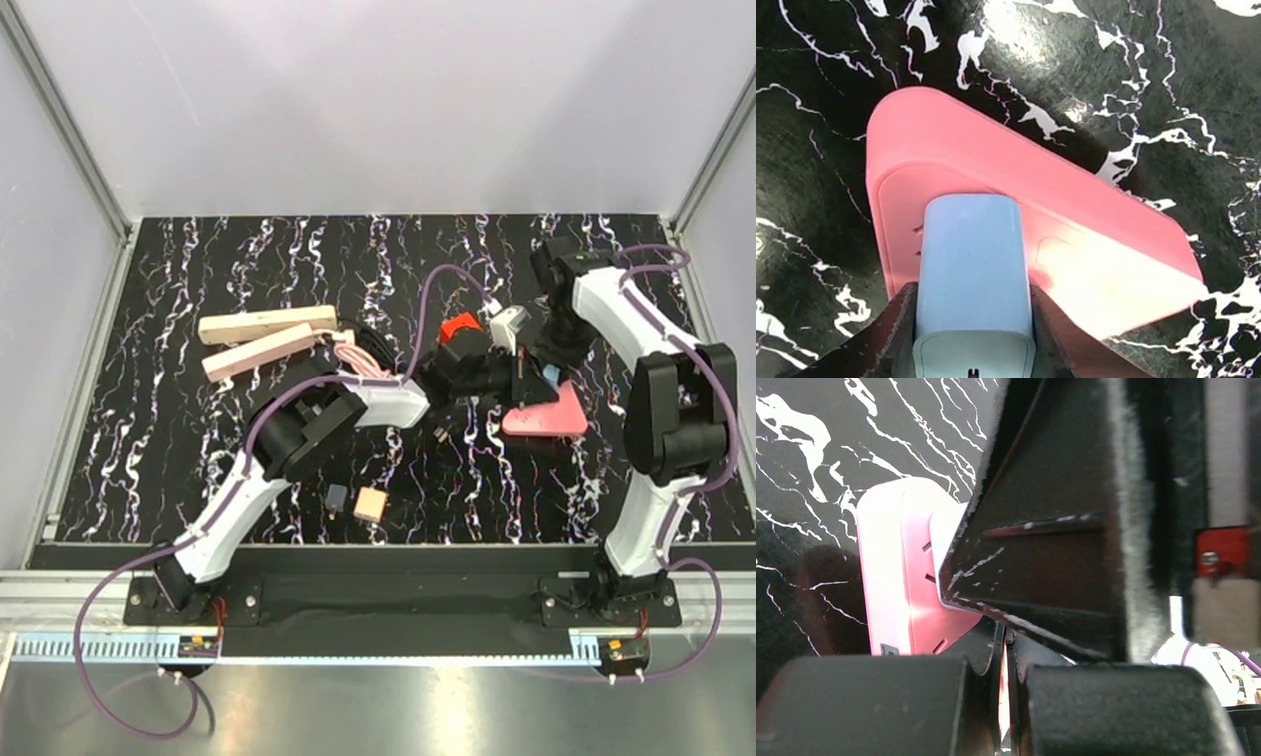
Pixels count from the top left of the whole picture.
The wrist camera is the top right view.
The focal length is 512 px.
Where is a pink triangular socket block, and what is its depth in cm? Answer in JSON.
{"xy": [1105, 252], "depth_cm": 15.9}
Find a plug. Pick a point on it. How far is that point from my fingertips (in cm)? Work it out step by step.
Where the fingertips would meet: at (973, 298), depth ~ 14.9 cm
Plug: at (972, 304), depth ~ 11.7 cm
Forward = object depth - fingertip depth = 11.7 - 14.9 = -3.2 cm
Right of the fingertips ~ 0.0 cm
Down from the fingertips ~ -0.3 cm
Straight-line distance = sqrt(forward**2 + right**2 + down**2) = sqrt((-3.2)**2 + 0.0**2 + (-0.3)**2) = 3.2 cm
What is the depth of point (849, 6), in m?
0.166
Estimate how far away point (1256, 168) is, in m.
0.219
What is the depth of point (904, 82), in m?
0.182
